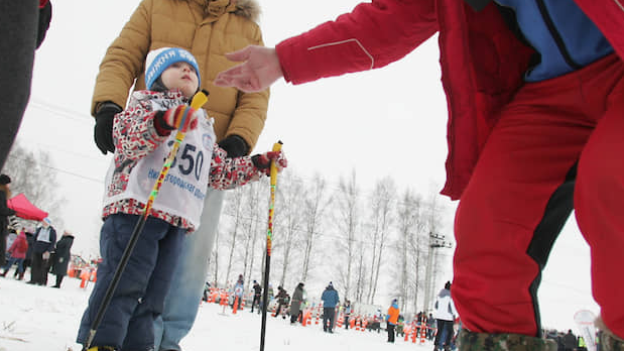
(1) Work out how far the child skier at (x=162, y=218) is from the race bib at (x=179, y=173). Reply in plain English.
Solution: It comes to 0.19 metres.
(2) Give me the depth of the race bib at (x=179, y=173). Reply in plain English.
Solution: It's roughly 2.01 metres from the lens.
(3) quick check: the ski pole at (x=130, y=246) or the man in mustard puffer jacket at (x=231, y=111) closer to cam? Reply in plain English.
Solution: It's the ski pole.
